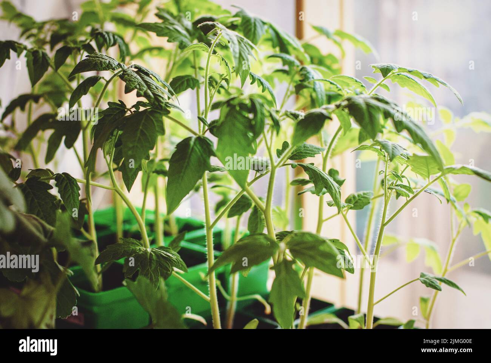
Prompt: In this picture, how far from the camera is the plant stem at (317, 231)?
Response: 0.606 meters

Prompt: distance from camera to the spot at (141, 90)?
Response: 0.481 meters

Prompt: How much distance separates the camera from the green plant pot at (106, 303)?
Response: 0.640 meters

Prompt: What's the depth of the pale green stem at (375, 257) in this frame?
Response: 0.572 meters

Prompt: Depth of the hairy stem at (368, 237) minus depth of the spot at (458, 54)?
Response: -0.191 meters

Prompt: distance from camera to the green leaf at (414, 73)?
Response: 0.522 meters

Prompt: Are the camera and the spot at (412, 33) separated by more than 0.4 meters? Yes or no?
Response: yes

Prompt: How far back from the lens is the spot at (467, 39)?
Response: 0.867 meters

